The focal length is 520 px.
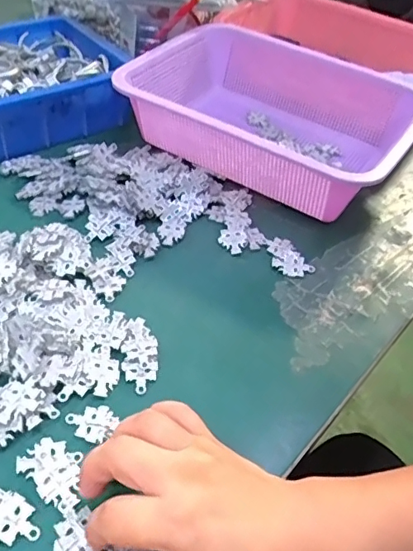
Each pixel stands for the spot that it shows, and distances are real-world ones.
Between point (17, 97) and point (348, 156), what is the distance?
0.369 meters

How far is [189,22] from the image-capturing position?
662 mm

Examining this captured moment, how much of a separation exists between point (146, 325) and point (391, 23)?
23.27 inches

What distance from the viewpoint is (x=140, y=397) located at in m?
0.364

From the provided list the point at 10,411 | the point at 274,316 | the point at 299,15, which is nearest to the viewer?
the point at 10,411

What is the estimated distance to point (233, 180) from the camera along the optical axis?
0.544m

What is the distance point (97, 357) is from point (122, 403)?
3.9 cm

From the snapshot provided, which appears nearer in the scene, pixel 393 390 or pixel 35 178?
pixel 35 178

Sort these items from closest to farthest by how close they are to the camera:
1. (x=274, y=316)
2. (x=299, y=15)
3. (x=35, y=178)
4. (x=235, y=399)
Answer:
(x=235, y=399)
(x=274, y=316)
(x=35, y=178)
(x=299, y=15)

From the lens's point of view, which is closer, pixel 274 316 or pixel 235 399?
pixel 235 399

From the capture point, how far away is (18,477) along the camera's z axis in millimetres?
315

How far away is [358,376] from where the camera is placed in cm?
39.5

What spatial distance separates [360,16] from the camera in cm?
73.1

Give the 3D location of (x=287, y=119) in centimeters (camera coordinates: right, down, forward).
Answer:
(10.0, -19.4, 63.6)

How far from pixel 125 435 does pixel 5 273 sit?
7.27 inches

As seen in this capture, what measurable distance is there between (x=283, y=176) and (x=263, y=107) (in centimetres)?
19.1

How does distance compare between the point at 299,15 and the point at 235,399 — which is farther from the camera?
the point at 299,15

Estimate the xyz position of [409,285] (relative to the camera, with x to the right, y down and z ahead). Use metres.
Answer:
(0.184, 0.009, 0.470)

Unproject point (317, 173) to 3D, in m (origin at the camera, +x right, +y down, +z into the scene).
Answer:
(0.098, -0.090, 0.452)

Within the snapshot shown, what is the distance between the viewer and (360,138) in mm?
617

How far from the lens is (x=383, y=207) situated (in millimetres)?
554

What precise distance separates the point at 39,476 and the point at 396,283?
333mm

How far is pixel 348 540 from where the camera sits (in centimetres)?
26.6
